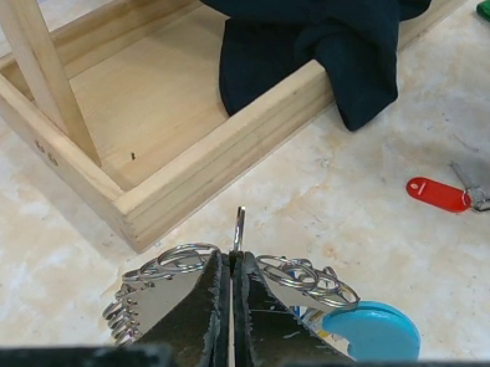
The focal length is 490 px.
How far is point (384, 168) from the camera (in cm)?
40.0
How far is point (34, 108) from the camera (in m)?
0.396
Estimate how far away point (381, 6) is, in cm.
39.8
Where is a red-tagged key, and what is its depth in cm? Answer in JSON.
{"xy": [430, 192], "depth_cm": 37.9}
